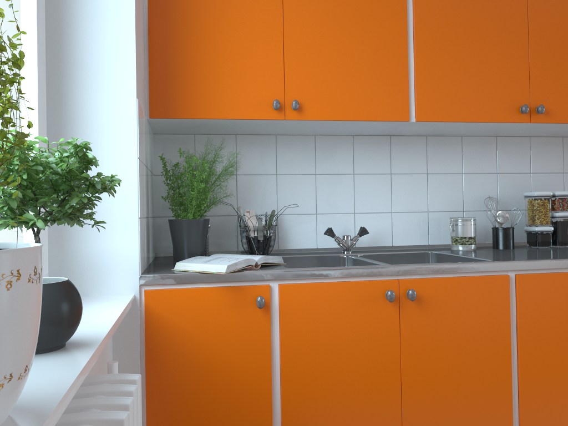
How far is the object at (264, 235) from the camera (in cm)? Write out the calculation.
Edges: (264, 216), (265, 254)
Real size ≈ 16.6 cm
Size in pixels = √((265 − 264)² + (254 − 216)²) = 38 px
Focal length ≈ 490 px
Depth = focal length × real size ÷ size in pixels = 490 × 16.6 ÷ 38 = 214.1 cm
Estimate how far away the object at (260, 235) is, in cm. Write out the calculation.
Edges: (260, 216), (260, 253)
Real size ≈ 16.3 cm
Size in pixels = 253 − 216 = 37 px
Depth = focal length × real size ÷ size in pixels = 490 × 16.3 ÷ 37 = 215.9 cm
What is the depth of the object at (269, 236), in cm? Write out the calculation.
Edges: (266, 225), (265, 254)
Real size ≈ 12.9 cm
Size in pixels = √((266 − 265)² + (254 − 225)²) = 29 px
Depth = focal length × real size ÷ size in pixels = 490 × 12.9 ÷ 29 = 218.0 cm
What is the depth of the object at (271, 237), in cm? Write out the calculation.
Edges: (274, 219), (270, 252)
Real size ≈ 14.6 cm
Size in pixels = √((274 − 270)² + (252 − 219)²) = 33 px
Depth = focal length × real size ÷ size in pixels = 490 × 14.6 ÷ 33 = 216.8 cm
